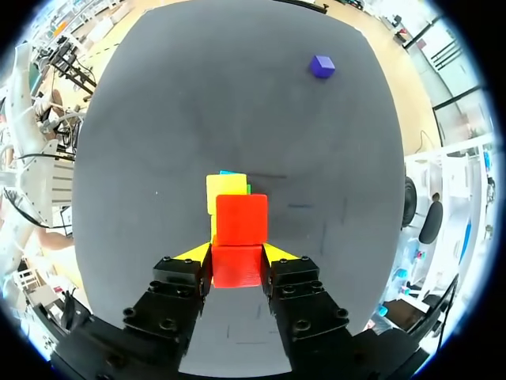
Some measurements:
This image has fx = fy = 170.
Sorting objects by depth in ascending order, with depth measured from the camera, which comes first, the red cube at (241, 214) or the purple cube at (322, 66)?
the red cube
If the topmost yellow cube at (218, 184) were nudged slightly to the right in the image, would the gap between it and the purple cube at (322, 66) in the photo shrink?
yes
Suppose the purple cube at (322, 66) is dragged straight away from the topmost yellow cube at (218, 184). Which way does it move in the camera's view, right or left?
right
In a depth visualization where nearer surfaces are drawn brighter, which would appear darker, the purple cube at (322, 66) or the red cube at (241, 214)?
the purple cube
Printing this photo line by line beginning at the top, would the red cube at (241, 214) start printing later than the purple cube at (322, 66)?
yes
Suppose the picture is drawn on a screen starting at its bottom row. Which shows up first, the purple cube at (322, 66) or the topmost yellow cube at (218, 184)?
the topmost yellow cube
